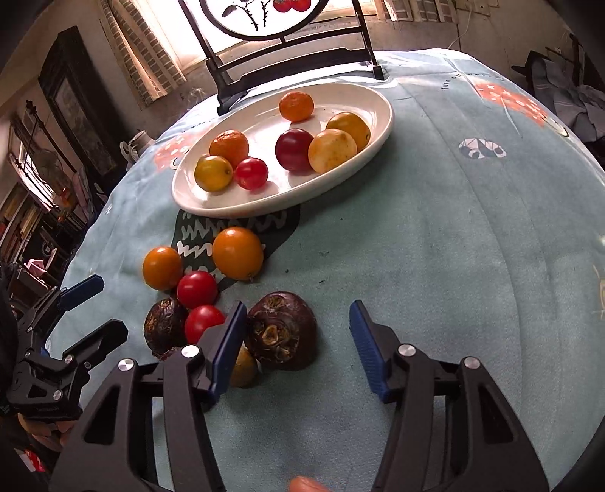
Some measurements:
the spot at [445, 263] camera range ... 11.6 centimetres.
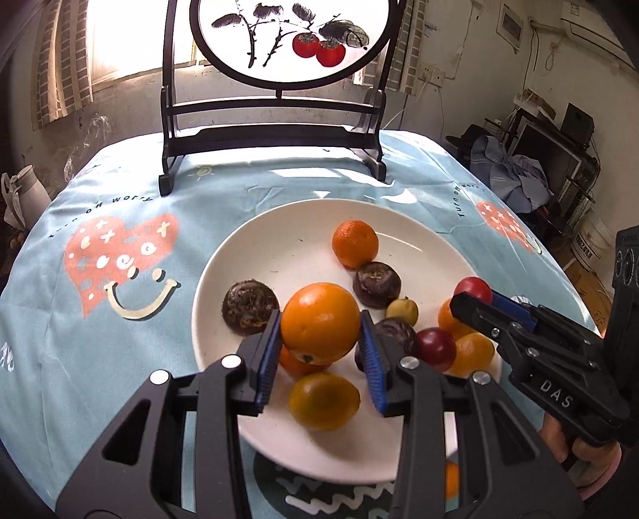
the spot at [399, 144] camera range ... 52.7 centimetres.
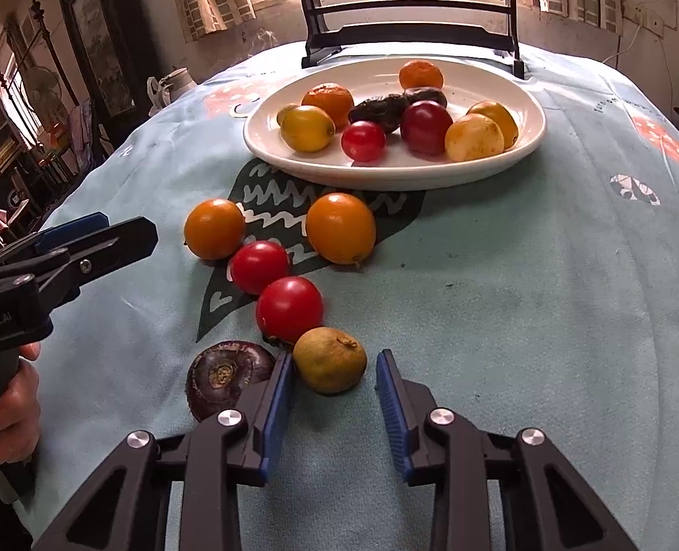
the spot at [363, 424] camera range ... 11.2 centimetres.
